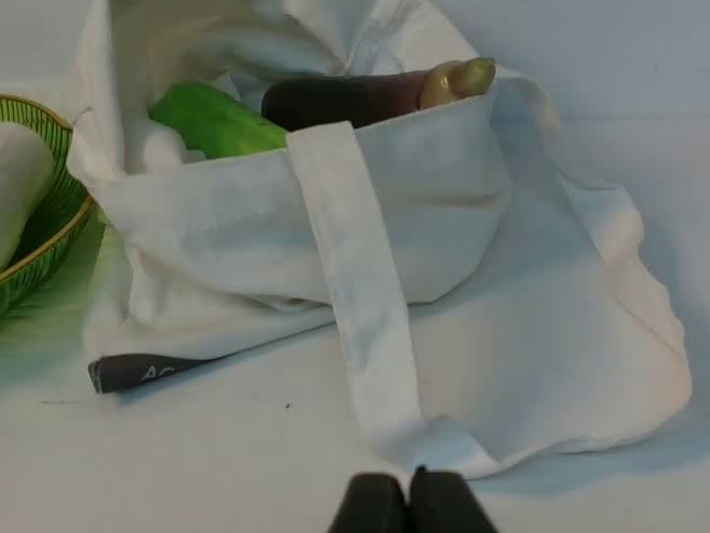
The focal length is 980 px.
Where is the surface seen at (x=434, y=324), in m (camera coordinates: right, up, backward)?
(0.033, -0.024, -0.398)

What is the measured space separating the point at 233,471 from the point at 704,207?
26.8 centimetres

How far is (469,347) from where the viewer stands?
1.266ft

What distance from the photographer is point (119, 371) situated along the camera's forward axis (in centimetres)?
36.5

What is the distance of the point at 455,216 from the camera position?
41.3 cm

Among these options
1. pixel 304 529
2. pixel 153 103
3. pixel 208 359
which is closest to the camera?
pixel 304 529

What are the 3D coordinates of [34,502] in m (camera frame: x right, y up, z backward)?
(-0.106, -0.078, -0.324)

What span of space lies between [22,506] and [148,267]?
0.354 feet

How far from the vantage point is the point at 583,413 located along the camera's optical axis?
353mm

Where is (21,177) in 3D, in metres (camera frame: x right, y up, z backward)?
(-0.146, 0.039, -0.431)

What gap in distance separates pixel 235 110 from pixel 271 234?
112mm

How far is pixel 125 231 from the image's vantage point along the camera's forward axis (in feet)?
1.248

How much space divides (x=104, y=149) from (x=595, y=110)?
0.298 meters

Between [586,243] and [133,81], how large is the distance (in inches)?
8.35

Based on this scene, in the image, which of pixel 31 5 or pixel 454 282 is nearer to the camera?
pixel 454 282

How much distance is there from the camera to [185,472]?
333mm

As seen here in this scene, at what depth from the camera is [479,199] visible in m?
0.431

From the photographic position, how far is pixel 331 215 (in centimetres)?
33.5

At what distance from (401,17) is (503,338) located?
0.189 metres

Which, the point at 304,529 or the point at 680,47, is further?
the point at 680,47

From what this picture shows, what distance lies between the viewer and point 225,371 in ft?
1.232

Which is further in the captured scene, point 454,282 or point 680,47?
point 680,47

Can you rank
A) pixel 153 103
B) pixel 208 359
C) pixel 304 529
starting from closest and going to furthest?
1. pixel 304 529
2. pixel 208 359
3. pixel 153 103
